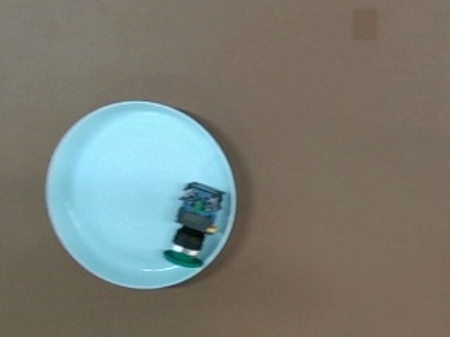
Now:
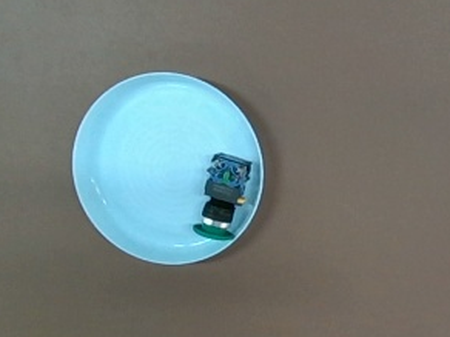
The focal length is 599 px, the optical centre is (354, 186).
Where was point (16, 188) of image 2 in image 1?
out of view
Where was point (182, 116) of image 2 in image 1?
[159, 144]
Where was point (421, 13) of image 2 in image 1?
[395, 58]
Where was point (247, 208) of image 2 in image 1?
[217, 237]
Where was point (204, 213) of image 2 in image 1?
[174, 240]
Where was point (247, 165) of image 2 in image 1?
[219, 195]
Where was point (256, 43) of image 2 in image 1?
[235, 78]
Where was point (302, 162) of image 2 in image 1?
[274, 194]
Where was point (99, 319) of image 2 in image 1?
out of view
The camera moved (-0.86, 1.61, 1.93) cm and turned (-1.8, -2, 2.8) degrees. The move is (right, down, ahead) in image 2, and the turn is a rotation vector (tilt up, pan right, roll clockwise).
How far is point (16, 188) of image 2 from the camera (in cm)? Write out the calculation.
Match in image 1: out of view, so can't triangulate
Depth by eye ~ 59.5 cm
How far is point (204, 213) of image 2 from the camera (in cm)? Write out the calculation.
Match in image 1: (174, 240)
Lens distortion: small
Corrected for the turn = (174, 240) rotated by (1.8, 2, -2.8) degrees = (199, 229)
Shift in y = 229 - 213 = 16 px
Pixels from centre = 229 - 186 = 43 px
Depth = (focal length * move down - pixels from centre * move ahead) / shift = (599 * 1.61 - 43 * 1.93) / 16 = (964.39 - 82.99) / 16 = 881.4 / 16 = 55.1 cm
